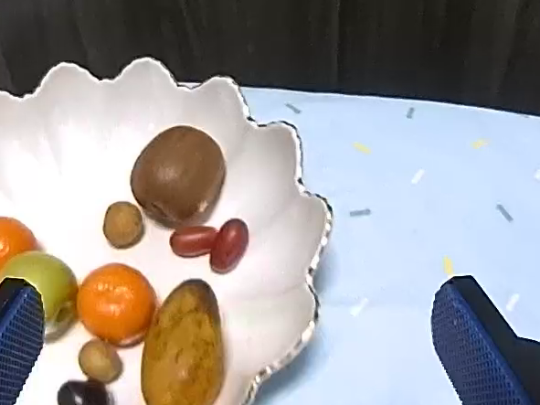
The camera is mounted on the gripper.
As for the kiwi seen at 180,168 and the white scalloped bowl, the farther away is the white scalloped bowl.
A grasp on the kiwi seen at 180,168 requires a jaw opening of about 6 cm.
